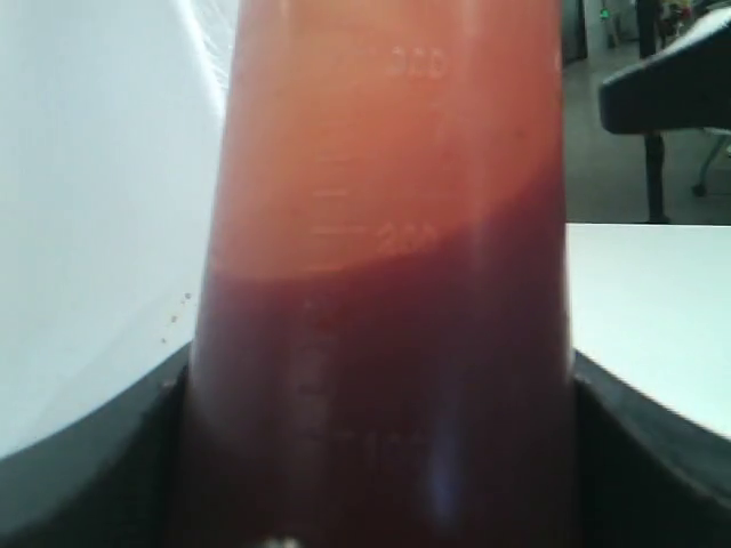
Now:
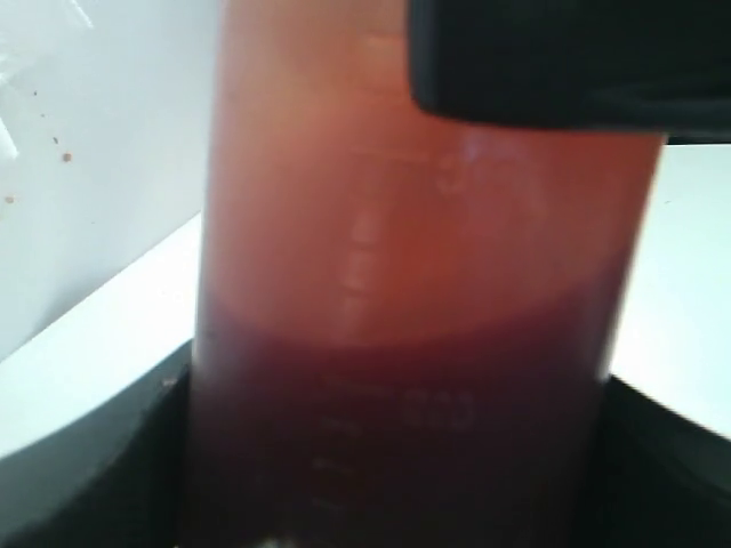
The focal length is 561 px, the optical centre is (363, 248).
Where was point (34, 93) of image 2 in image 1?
hidden
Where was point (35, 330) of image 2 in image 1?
hidden
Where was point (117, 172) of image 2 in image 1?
hidden
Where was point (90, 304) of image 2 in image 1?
hidden
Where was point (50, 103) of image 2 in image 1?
hidden
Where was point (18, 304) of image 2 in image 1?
hidden
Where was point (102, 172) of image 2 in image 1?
hidden
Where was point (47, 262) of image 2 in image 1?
hidden
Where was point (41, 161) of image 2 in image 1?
hidden
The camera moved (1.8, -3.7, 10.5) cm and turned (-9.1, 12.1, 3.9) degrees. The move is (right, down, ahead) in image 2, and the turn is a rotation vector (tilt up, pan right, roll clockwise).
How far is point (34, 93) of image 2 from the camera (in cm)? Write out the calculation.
In image 1: hidden, so can't triangulate
Estimated depth ~ 51.7 cm
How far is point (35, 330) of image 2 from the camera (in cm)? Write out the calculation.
In image 1: hidden, so can't triangulate
Estimated depth ~ 53.8 cm
